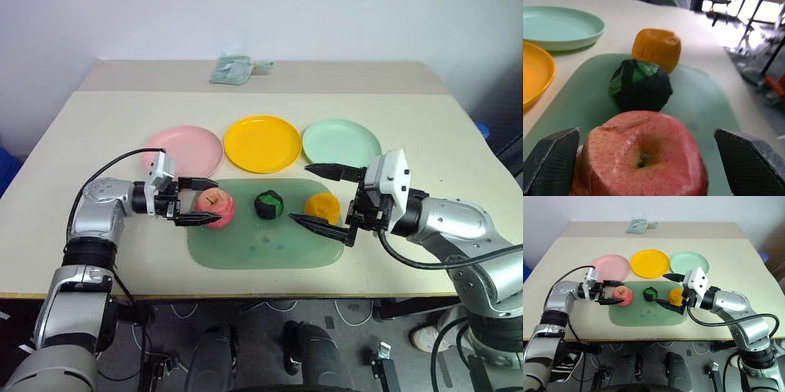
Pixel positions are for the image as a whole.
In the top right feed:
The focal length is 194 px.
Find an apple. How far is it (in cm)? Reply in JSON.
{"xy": [639, 191], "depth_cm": 7.5}
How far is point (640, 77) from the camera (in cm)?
17.3
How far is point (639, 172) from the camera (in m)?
0.084
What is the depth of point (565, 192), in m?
0.078
